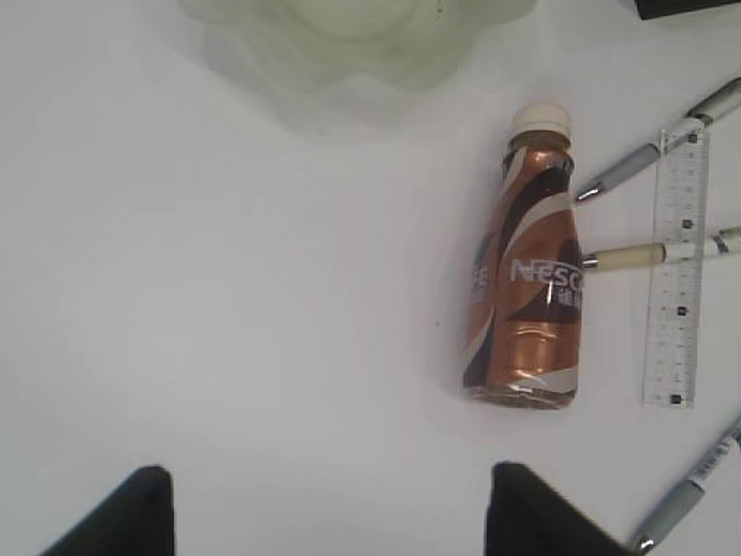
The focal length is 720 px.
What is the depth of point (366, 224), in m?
0.42
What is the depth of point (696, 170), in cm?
42.7
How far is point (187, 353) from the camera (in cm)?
40.7
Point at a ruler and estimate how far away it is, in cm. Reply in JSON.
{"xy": [670, 384], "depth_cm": 40.5}
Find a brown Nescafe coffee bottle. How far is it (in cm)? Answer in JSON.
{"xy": [523, 347], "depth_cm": 35.3}
